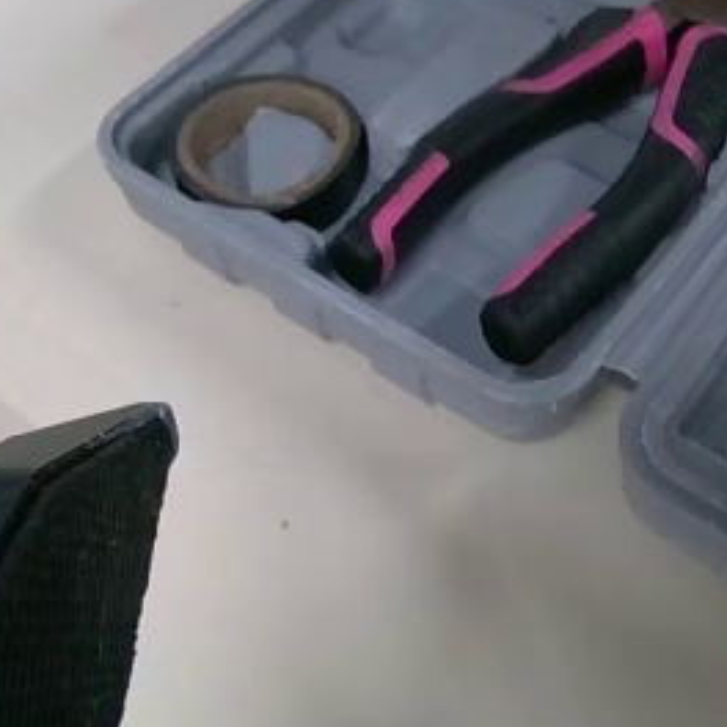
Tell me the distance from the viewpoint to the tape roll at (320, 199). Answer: Approximately 23 centimetres.
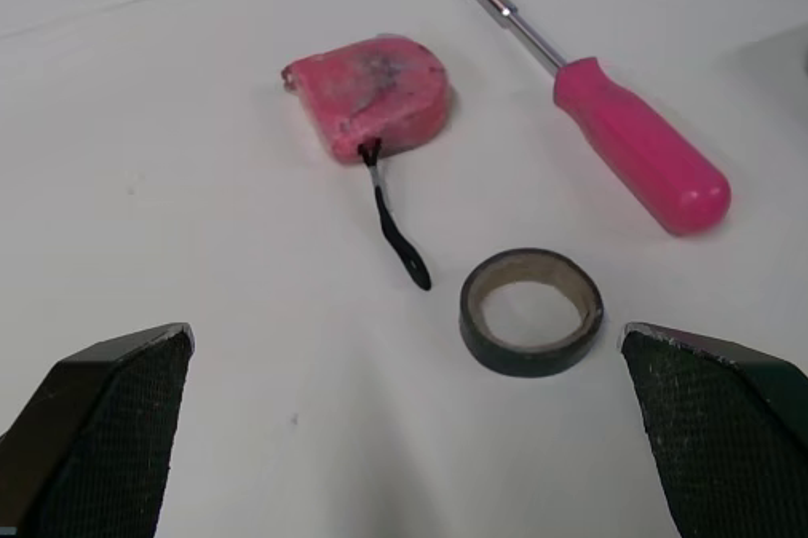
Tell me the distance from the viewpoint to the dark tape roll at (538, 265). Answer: Approximately 20 centimetres.
